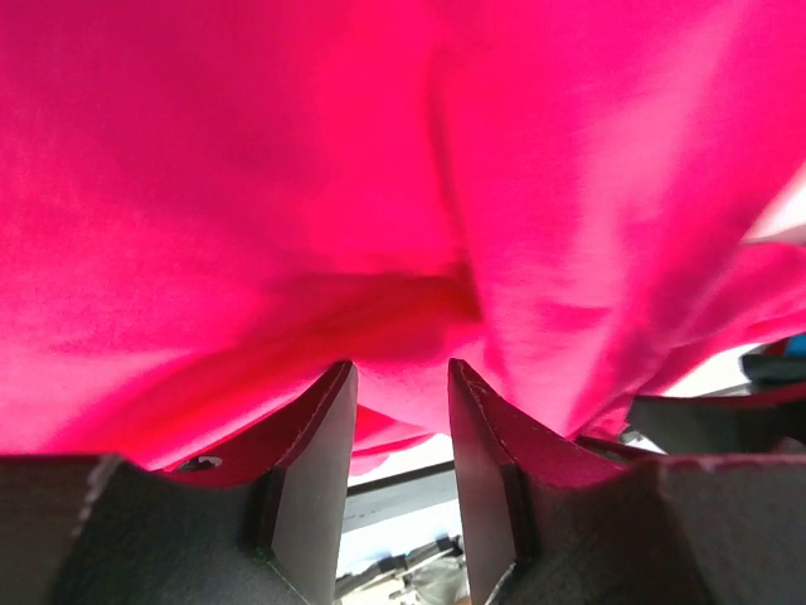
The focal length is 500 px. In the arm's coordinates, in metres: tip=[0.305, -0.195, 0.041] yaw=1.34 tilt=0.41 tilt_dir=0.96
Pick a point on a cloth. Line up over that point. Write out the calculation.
Cloth: pixel (379, 189)
Going straight down, the gripper lands at: (367, 324)
Offset right in the picture ≈ 0.008 m
Offset up in the picture ≈ 0.047 m
Picture right, in the arm's axes = (cos(yaw), sin(yaw)) = (cos(1.34), sin(1.34)) = (0.229, 0.973)
Picture up, in the arm's axes = (-sin(yaw), cos(yaw)) = (-0.973, 0.229)
Move = offset right × picture right + offset up × picture up = 0.008 × (0.229, 0.973) + 0.047 × (-0.973, 0.229) = (-0.044, 0.019) m
Target = tip + move = (0.305, -0.195) + (-0.044, 0.019) = (0.261, -0.176) m
Length of the move = √((-0.044)² + 0.019²) = 0.048 m
Lined up already (within 0.02 m)? 0.048 ≥ 0.02, so no
